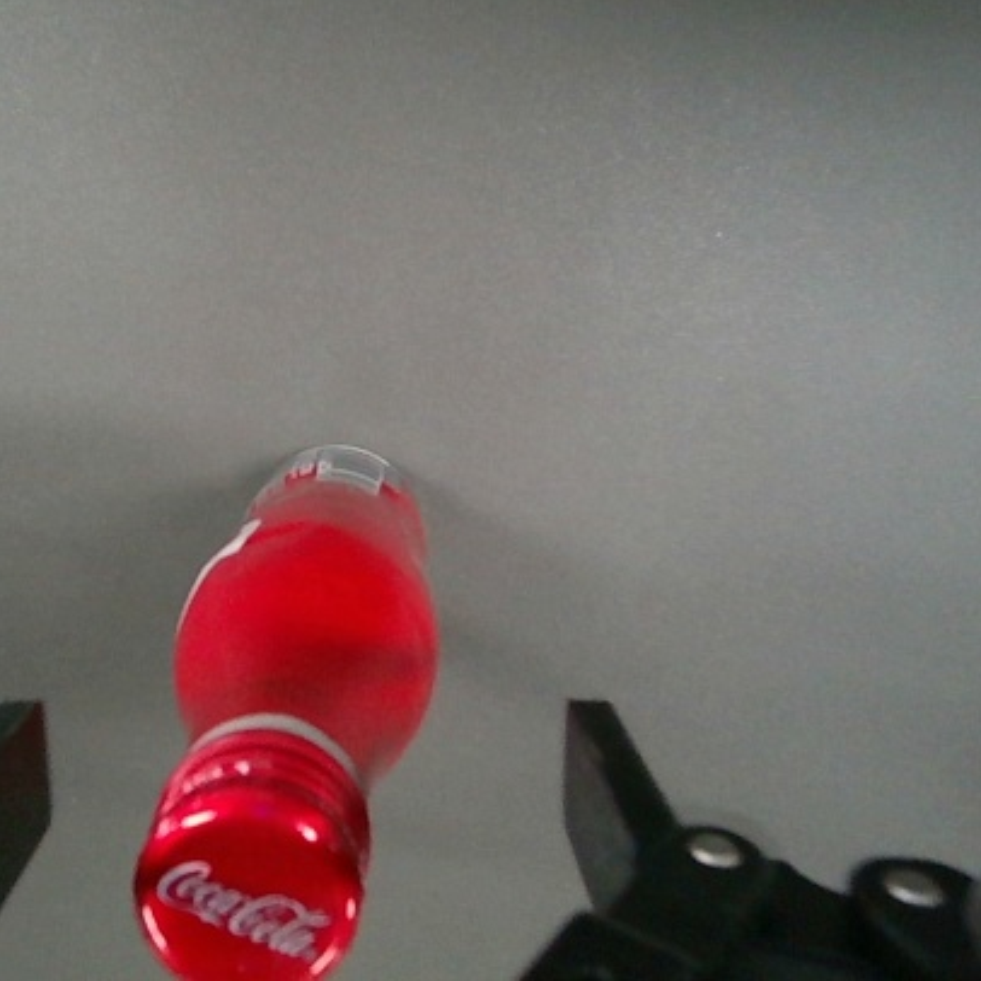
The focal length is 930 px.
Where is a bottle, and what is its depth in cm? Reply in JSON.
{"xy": [308, 643], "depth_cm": 15.6}
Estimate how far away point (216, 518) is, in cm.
29.4
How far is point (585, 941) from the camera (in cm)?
7.7
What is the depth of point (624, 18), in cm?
27.8
